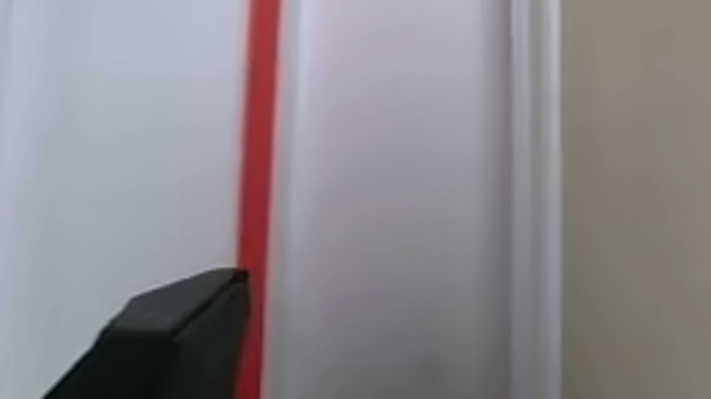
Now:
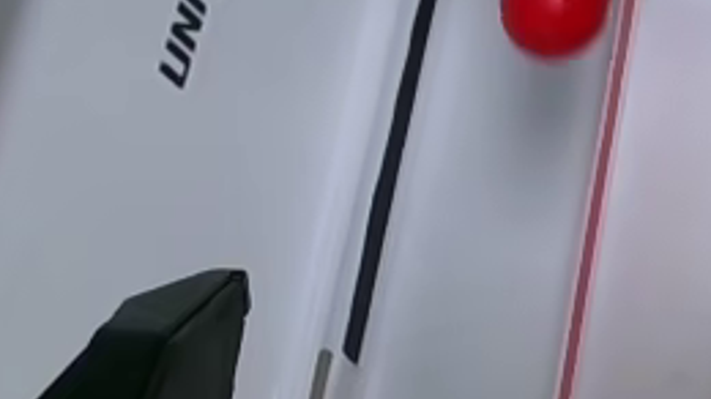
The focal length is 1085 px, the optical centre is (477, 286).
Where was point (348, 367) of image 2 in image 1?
out of view
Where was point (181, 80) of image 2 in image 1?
out of view
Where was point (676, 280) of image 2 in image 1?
[409, 217]
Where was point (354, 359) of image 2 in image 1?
out of view
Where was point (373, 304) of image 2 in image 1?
out of view
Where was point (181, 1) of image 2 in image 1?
out of view
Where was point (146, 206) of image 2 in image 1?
out of view
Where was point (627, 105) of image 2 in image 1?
out of view
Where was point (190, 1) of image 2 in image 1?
out of view
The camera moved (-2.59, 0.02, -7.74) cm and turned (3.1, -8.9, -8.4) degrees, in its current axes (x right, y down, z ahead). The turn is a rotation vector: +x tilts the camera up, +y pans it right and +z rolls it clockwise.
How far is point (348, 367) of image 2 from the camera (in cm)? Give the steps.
Same point in image 1: out of view, so can't triangulate
Depth ~ 22.3 cm
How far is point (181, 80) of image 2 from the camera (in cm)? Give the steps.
Same point in image 1: out of view, so can't triangulate
Depth ~ 20.4 cm
